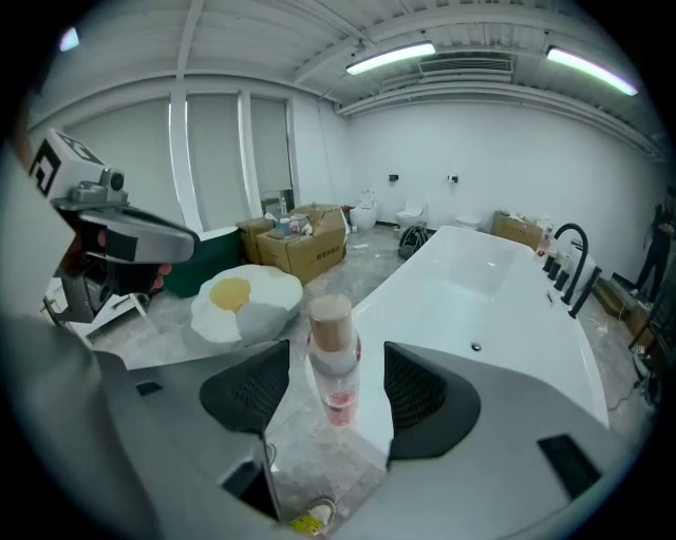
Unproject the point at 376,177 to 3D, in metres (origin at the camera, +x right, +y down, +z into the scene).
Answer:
(0.837, -1.954, 3.154)

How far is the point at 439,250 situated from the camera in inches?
39.38

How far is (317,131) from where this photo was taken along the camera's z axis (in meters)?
2.53

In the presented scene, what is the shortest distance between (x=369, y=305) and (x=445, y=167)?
10.289 feet

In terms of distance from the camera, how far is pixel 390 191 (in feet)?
10.17

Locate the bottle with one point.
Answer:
(330,353)

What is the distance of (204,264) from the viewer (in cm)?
145.1

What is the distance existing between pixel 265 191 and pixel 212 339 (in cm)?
245.9

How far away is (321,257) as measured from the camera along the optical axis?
161.6cm

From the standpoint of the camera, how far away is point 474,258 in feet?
3.39

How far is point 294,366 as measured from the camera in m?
0.82

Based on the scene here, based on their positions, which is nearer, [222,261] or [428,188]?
[222,261]

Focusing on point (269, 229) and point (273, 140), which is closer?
point (269, 229)

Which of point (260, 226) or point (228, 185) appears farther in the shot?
point (228, 185)

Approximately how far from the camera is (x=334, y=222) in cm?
162.9

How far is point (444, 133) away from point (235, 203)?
12.026ft

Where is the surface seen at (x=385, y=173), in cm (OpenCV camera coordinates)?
(98.5, -197.4, 299.6)

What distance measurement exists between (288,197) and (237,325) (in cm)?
257.1
